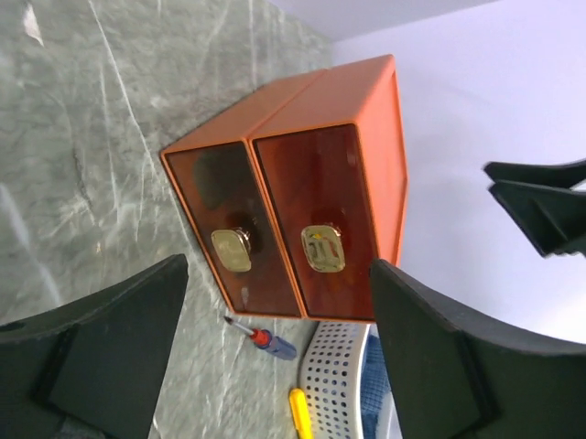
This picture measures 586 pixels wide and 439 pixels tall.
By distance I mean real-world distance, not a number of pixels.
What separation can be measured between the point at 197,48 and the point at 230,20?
0.08 metres

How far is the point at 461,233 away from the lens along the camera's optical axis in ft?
2.43

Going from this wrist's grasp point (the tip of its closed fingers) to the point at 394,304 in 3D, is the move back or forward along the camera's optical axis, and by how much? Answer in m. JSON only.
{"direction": "back", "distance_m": 0.036}

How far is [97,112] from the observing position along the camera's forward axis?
218 millimetres

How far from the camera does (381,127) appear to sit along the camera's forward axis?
0.28 meters

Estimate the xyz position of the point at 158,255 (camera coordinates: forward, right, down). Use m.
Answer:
(0.259, -0.096, 0.024)

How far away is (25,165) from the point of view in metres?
0.18

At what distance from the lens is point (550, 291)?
0.71 metres

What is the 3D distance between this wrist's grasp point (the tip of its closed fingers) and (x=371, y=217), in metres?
0.10

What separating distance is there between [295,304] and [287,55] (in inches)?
14.27

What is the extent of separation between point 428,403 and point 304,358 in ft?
1.38

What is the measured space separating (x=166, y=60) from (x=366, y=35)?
1.802ft

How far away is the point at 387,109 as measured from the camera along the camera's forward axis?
318mm

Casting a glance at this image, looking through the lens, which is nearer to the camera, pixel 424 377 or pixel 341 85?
pixel 424 377

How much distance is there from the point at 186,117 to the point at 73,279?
0.511ft

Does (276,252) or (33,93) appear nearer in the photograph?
(33,93)

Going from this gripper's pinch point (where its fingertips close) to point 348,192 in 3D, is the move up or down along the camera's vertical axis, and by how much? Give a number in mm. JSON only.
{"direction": "up", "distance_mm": 36}

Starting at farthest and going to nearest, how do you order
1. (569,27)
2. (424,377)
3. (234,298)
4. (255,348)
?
(569,27)
(255,348)
(234,298)
(424,377)

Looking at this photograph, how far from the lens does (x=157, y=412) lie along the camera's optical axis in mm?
250

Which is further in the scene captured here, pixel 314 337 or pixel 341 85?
pixel 314 337

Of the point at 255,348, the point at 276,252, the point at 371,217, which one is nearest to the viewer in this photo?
the point at 371,217

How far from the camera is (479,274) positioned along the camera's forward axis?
75.2 cm

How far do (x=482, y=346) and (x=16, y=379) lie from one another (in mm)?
79

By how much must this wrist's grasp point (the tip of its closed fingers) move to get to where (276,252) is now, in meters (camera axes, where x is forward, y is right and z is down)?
(0.125, -0.005, 0.006)

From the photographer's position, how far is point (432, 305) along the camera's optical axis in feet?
0.30

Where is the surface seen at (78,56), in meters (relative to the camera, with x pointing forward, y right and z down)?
(0.207, -0.125, -0.097)

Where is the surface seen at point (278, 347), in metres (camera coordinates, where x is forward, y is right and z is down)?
(0.392, -0.014, 0.137)
